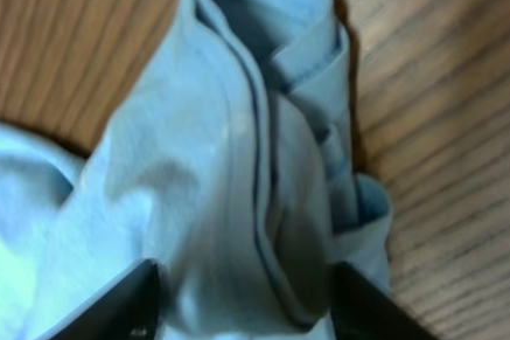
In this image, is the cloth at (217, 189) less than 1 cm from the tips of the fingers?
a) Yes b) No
b
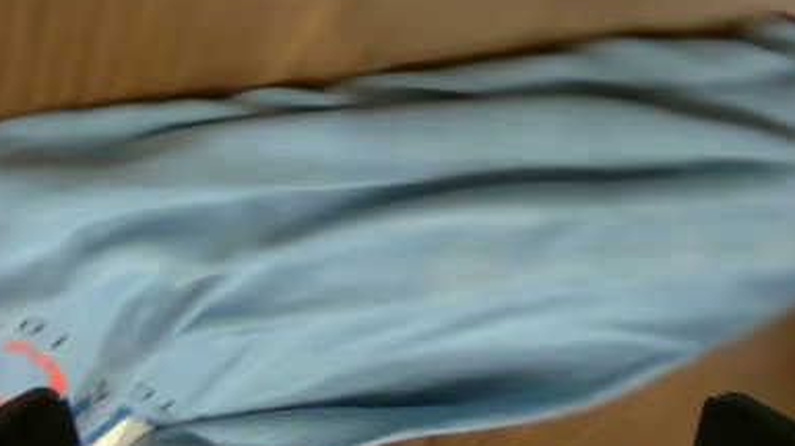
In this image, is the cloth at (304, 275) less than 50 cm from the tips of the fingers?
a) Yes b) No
a
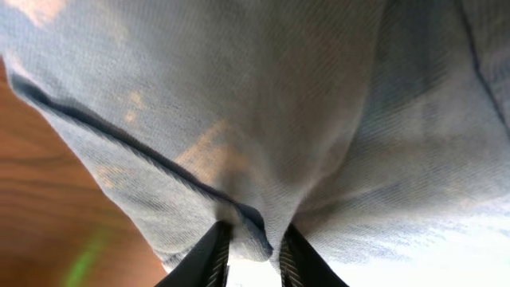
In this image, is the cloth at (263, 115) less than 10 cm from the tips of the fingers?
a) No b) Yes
b
